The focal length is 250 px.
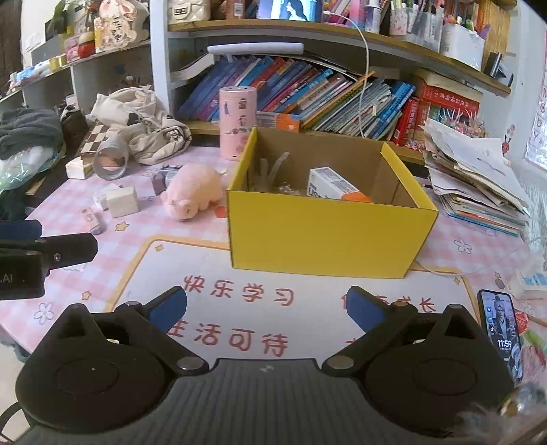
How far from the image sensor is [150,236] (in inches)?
14.65

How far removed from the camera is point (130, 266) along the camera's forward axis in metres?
0.324

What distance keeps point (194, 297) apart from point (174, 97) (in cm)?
56.8

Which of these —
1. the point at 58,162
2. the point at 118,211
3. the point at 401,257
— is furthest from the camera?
the point at 58,162

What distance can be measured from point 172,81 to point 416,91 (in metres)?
0.672

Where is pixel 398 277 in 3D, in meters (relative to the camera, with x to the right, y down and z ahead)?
(0.189, 0.070, 0.320)

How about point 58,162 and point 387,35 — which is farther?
point 58,162

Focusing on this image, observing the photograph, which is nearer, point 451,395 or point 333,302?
point 451,395

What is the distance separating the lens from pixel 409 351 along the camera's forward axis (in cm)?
5.5

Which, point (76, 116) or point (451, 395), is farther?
point (76, 116)

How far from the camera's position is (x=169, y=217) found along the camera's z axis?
1.347 ft

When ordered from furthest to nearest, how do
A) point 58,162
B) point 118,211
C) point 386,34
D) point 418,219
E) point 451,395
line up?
point 58,162, point 386,34, point 118,211, point 418,219, point 451,395

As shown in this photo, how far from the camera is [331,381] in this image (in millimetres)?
49

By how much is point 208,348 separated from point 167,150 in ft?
1.599

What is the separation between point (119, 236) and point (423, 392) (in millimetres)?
427

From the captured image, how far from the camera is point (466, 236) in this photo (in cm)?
40.2

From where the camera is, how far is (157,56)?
1.614 ft

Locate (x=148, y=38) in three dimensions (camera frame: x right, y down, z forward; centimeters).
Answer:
(-32.5, -53.5, 51.8)

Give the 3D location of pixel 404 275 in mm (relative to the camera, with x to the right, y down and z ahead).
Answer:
(199, 67, 318)

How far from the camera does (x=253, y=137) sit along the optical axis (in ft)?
1.286

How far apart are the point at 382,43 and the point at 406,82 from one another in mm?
173

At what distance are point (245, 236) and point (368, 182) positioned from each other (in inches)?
11.59

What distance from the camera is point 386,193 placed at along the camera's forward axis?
39.6 cm
